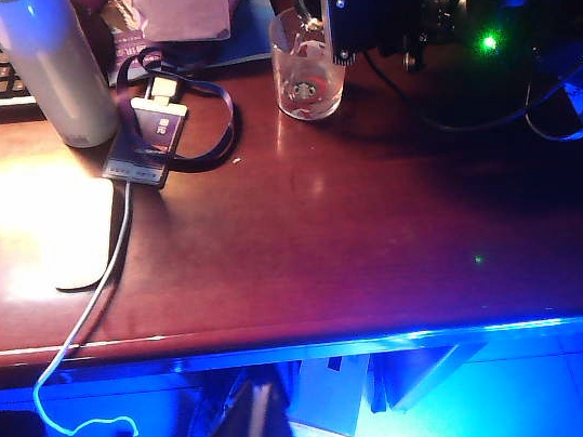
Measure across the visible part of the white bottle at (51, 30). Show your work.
True span ~ 6.5 cm
Endpoints: (9, 58), (76, 15)
Span in pixels = sqrt((76 - 9)**2 + (58 - 15)**2) = 80 px
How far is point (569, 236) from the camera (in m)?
0.465
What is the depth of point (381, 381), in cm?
123.7
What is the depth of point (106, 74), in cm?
55.7
